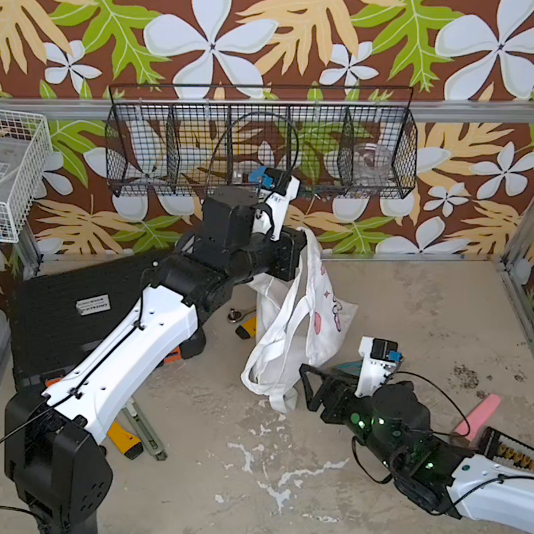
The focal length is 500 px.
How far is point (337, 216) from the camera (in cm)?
118.2
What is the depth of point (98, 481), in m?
0.499
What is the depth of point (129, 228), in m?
1.207
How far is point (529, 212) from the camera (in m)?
1.160
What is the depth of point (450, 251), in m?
1.278
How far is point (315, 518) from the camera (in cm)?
85.2
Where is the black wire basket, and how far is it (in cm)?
(325, 142), 99.3 cm
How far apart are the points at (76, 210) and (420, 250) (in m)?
0.845
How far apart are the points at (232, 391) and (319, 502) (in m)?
0.268
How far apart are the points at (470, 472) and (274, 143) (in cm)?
70.2
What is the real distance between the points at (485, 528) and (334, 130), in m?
0.760
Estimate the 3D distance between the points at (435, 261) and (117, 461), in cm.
88.2
